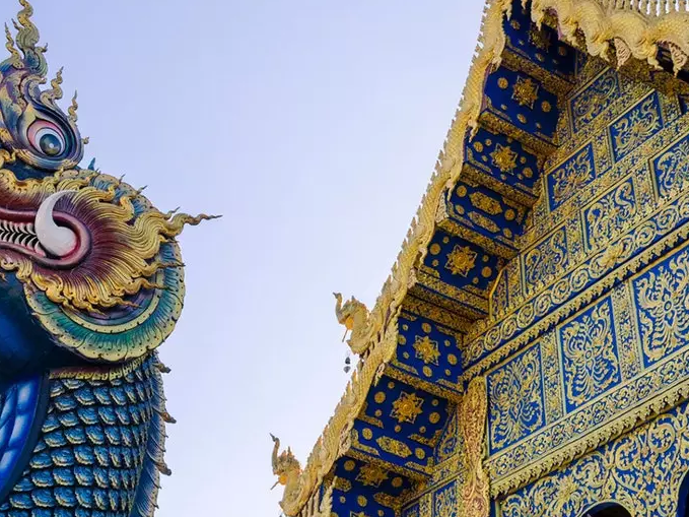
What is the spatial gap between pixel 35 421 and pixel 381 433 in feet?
8.23

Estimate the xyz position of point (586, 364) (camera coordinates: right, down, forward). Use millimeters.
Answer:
(1298, 560, 5835)

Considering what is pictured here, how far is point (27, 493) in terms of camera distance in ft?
14.7

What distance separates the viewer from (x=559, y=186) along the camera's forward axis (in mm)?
6727

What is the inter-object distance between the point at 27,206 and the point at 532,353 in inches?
119

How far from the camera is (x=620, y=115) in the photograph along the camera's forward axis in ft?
21.1

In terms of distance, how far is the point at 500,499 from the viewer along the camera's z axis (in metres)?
6.10

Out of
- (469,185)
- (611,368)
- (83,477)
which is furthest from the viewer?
(469,185)

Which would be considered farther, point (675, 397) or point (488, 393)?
point (488, 393)

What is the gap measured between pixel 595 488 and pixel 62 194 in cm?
298

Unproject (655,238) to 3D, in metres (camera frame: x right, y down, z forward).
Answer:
(1.61, -0.11, 5.59)

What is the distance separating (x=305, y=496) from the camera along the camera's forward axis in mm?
6641

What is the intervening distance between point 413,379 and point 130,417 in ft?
7.20

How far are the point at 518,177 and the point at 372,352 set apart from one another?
1.46m

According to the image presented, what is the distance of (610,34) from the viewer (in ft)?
17.9

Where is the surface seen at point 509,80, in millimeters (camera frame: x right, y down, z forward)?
(1057, -1137, 6786)

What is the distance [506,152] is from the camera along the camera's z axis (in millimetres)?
6799

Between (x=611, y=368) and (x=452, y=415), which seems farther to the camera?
(x=452, y=415)

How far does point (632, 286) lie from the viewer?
5.67m

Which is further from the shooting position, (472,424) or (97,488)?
(472,424)

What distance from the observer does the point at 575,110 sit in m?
6.85

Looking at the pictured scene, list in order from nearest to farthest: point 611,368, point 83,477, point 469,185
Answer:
point 83,477 → point 611,368 → point 469,185

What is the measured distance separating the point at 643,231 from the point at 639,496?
1.40 metres
